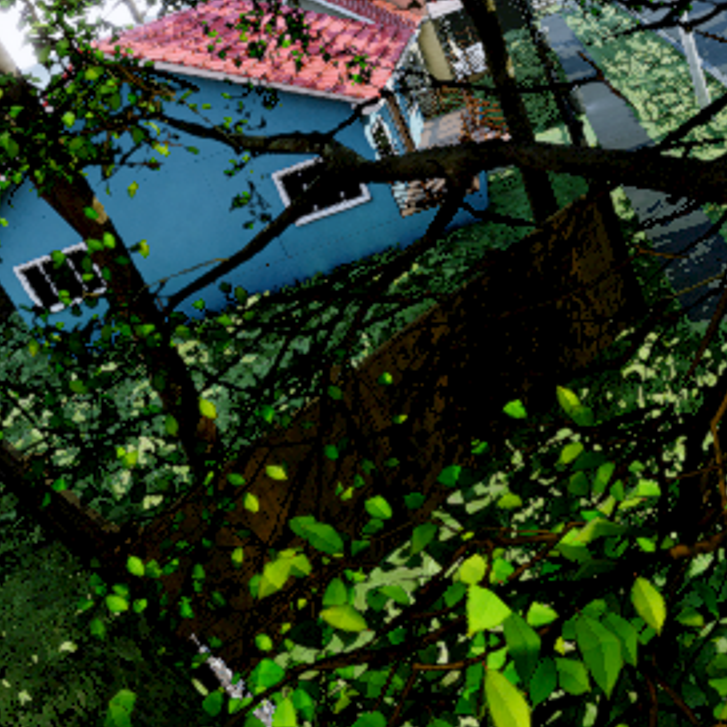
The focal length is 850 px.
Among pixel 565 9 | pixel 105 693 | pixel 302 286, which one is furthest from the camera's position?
pixel 565 9

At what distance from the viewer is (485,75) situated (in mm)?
35572

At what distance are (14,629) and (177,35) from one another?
14.1m

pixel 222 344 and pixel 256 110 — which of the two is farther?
pixel 256 110

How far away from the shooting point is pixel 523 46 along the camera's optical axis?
127ft

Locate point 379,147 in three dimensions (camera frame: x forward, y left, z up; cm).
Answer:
(2080, -48, 545)

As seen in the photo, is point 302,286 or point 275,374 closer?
point 275,374

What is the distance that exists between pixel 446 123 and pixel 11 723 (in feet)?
69.7

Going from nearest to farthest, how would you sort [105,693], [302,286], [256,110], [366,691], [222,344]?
[366,691] < [222,344] < [105,693] < [256,110] < [302,286]

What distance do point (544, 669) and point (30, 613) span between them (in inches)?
508

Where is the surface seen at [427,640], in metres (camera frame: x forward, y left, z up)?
(1.61, -0.13, -0.48)

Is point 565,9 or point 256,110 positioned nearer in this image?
point 256,110

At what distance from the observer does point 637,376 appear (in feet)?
40.6

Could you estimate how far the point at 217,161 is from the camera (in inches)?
809

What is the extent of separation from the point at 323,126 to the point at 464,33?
25966mm

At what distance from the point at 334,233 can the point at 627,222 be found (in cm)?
738

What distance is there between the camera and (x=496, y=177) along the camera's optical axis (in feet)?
75.4

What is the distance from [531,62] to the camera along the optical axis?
3496 centimetres

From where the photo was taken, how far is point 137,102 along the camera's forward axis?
7342 mm

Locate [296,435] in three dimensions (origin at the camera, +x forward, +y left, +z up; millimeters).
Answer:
(10433, 686, -750)

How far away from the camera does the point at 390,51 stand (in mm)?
24018

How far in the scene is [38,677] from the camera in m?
12.2

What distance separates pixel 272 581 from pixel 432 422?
346 inches
